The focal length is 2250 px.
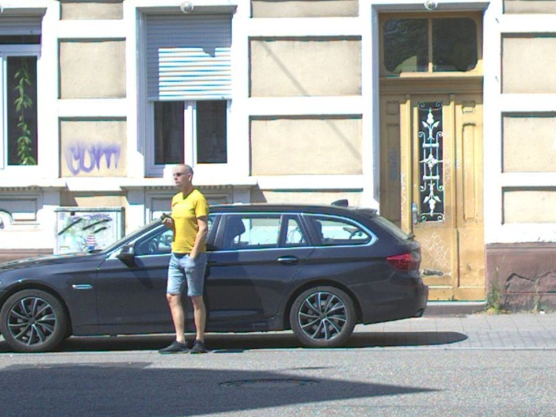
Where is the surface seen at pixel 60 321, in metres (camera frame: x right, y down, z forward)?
(-2.22, 1.15, 23.18)

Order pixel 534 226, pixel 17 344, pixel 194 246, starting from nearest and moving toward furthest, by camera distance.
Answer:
pixel 194 246 < pixel 17 344 < pixel 534 226

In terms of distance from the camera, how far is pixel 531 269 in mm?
27566

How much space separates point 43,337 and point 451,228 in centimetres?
675

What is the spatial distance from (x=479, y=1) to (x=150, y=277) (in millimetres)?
6815

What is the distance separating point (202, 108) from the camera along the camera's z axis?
92.3 feet

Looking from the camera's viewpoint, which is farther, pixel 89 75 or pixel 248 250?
pixel 89 75

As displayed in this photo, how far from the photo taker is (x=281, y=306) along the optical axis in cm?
2302

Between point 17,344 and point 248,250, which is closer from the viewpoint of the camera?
point 248,250

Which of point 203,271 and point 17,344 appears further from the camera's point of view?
point 17,344

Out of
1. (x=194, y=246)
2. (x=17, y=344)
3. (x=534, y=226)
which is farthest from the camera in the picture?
(x=534, y=226)

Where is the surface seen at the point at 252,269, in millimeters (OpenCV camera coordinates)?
(-259, 621, 22999)

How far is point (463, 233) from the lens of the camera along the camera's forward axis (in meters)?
28.0

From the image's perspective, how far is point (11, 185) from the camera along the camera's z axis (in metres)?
28.0

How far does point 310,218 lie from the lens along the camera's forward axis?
23.3 meters

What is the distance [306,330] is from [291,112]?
5203 mm

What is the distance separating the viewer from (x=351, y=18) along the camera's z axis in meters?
27.8

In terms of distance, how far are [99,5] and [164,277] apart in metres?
6.03

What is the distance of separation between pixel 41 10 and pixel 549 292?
23.5 feet

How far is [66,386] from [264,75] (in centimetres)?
1040

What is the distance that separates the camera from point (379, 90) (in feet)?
91.2

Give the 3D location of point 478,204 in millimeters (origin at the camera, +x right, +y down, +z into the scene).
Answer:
(2485, -51, 27990)

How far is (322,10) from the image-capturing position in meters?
27.9
